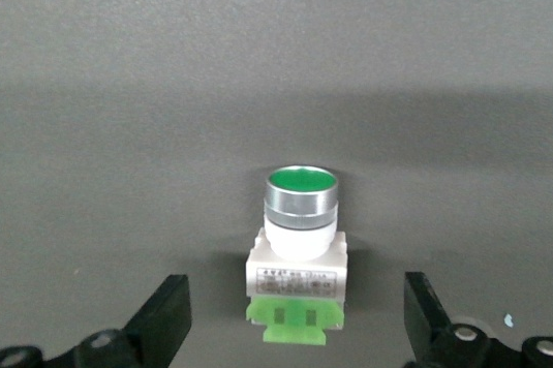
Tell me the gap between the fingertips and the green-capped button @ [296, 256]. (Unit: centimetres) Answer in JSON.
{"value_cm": 2.8}

